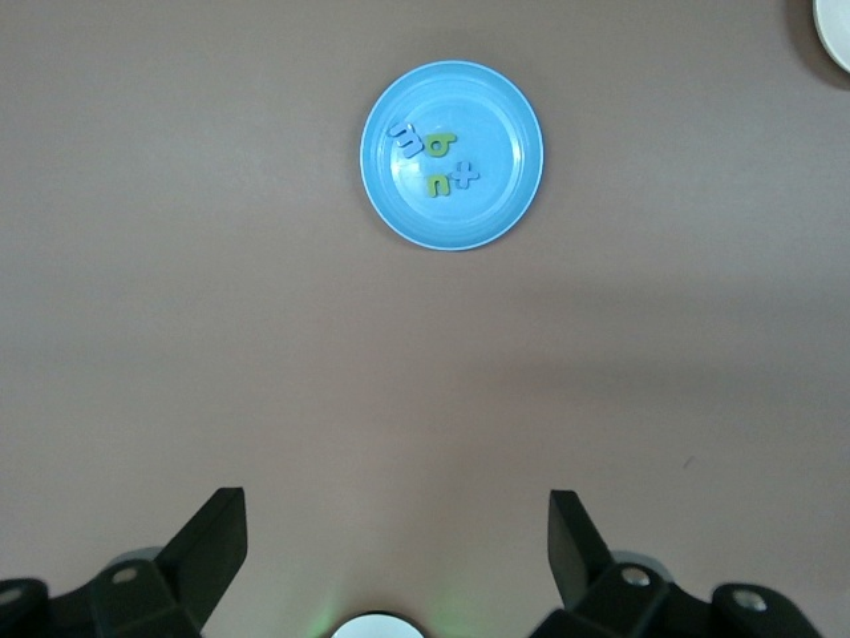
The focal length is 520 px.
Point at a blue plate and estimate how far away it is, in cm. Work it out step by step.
Position in the image: (453, 140)
Edges: (451, 61), (451, 249)
Apparent size = 249 - 61 = 188 px
True size ≈ 19.8 cm
Distance = focal length · true size / apparent size = 520 · 19.8 / 188 = 54.8 cm
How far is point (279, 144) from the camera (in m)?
0.585
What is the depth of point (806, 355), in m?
0.621
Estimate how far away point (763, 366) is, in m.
0.625
